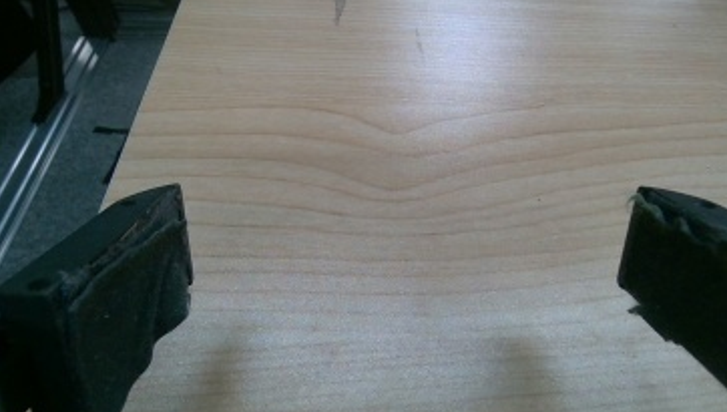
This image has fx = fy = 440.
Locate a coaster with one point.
I can't spot any coaster.
What's the camera's distance to the spot at pixel (380, 61)? Use a full sentence.
The range from the camera to the spot at pixel (380, 61) is 17.6 centimetres.
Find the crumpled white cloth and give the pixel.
I don't see a crumpled white cloth.
Estimate the extra distance from the camera to the spot at pixel (697, 380) compared with the spot at pixel (133, 352). Use a full sentence.
Compared with the spot at pixel (133, 352), the spot at pixel (697, 380) is farther from the lens by 3.9 centimetres.
How far apart, point to point, are the spot at pixel (681, 111) and the metal rail at (5, 224)? Use a full sentence.
In the real scene, the spot at pixel (681, 111) and the metal rail at (5, 224) are separated by 122.2 centimetres, point to point.
